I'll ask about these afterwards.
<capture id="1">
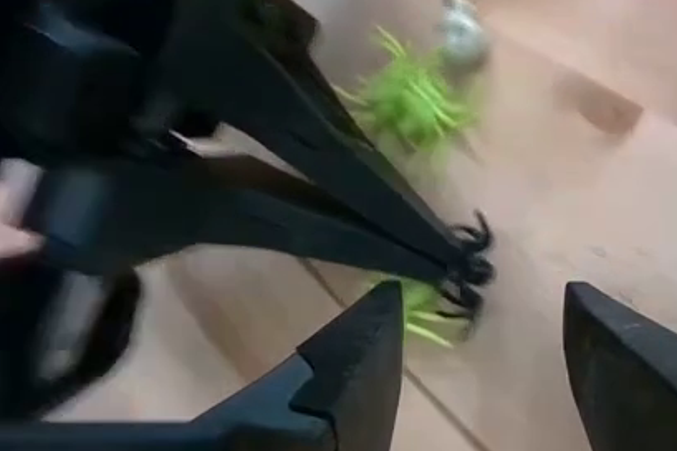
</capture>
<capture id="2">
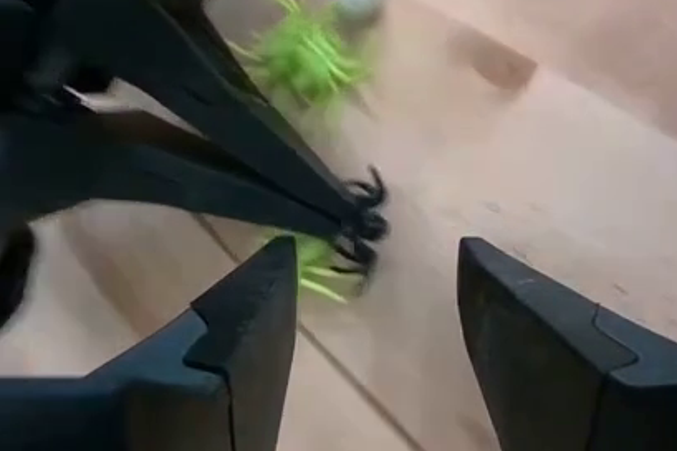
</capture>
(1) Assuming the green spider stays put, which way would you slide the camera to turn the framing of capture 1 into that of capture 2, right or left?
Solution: right
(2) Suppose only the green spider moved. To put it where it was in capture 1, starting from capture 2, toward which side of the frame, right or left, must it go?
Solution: right
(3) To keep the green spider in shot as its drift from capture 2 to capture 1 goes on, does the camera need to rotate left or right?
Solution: right
